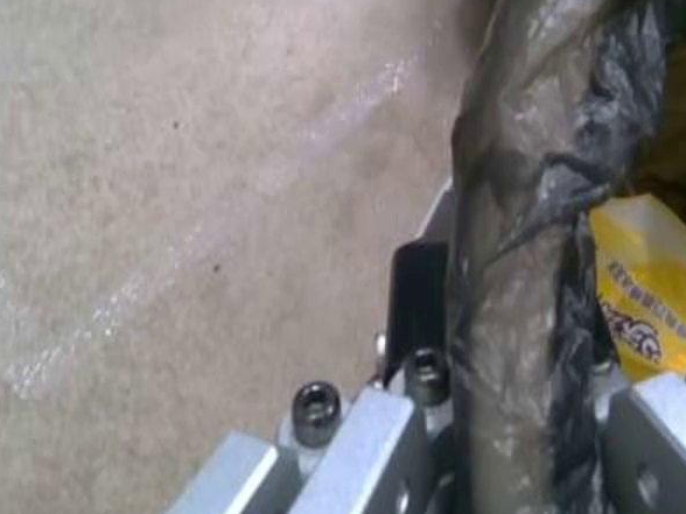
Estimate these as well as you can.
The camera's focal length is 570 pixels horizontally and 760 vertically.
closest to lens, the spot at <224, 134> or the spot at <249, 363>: the spot at <249, 363>
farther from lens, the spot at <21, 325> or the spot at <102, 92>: the spot at <102, 92>
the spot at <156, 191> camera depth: 64.3 cm
